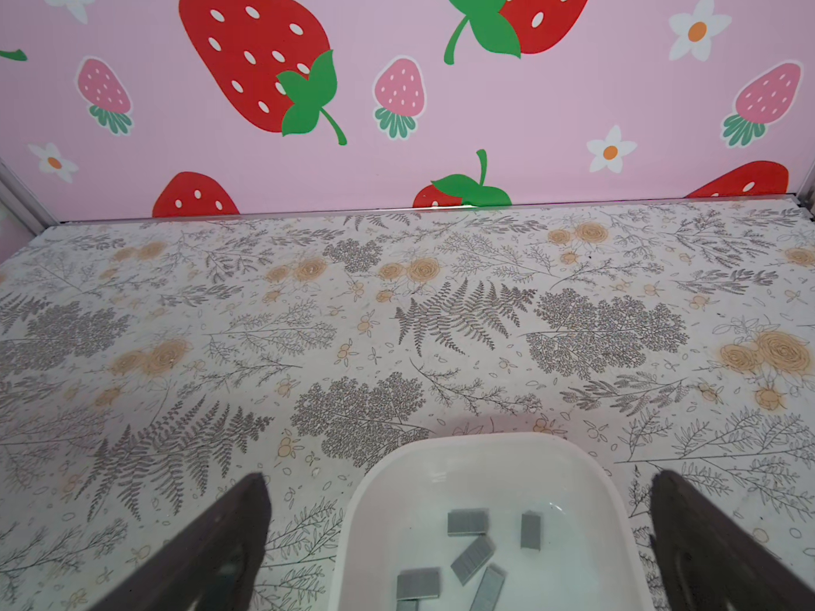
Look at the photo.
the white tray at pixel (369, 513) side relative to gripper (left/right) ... Left
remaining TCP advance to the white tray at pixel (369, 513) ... 9.4cm
